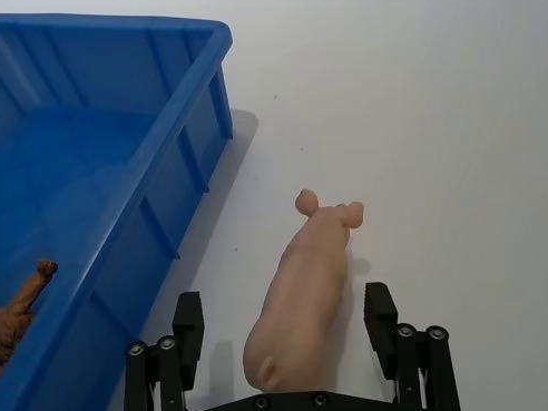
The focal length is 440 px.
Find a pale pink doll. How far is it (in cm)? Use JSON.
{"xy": [306, 291], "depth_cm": 16.5}
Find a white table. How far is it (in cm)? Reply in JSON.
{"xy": [473, 89], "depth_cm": 30.1}
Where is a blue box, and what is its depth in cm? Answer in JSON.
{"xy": [85, 25], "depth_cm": 27.0}
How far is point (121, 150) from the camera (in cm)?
29.2
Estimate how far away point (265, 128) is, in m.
0.30
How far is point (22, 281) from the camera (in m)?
0.23
